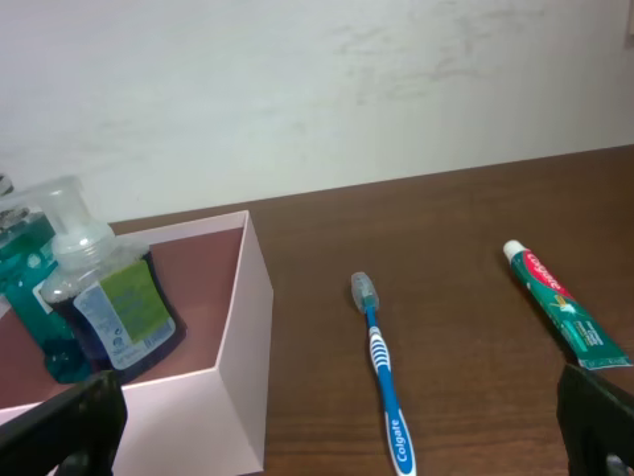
Say whether the blue toothbrush is left of the gripper.
No.
In the direction the gripper is pointing, how far off is the toothpaste tube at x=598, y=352? [millimetres]
154 mm.
Estimate how much forward motion is left before the fingertips draw even with the blue toothbrush. [millimetres]
246 mm.
Is the gripper to the left of the toothpaste tube in the image?
Yes.
